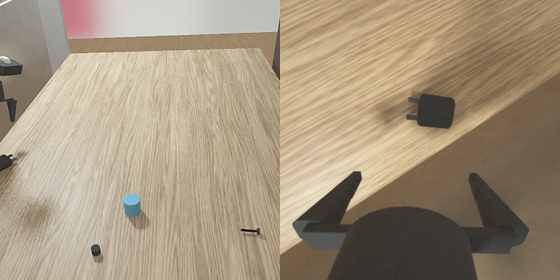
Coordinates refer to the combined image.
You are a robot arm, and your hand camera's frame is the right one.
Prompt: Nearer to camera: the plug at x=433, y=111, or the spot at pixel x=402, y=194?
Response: the plug at x=433, y=111

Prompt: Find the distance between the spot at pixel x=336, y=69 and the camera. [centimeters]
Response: 19.2 cm

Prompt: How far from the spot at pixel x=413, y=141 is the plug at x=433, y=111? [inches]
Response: 2.1 in

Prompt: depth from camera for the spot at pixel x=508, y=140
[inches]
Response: 14.6 in

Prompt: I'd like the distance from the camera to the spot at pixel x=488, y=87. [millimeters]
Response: 247 mm

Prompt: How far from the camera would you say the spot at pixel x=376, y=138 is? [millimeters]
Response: 220 mm

